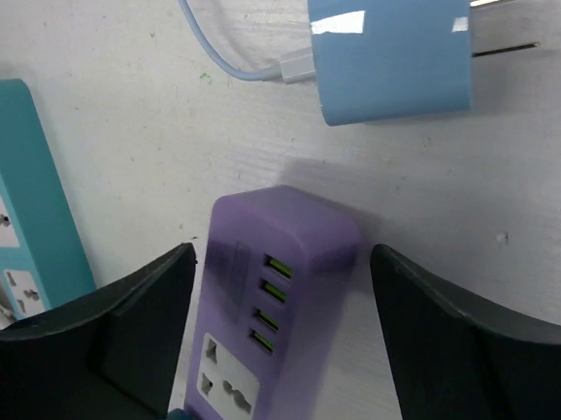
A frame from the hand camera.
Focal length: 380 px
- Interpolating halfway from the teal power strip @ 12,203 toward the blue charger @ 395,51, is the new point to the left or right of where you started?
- right
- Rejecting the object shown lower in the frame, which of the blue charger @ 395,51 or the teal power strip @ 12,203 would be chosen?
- the blue charger
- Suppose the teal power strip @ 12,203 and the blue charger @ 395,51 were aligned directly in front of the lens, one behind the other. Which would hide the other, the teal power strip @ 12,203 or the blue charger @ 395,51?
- the blue charger
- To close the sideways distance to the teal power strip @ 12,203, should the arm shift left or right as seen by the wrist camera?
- left
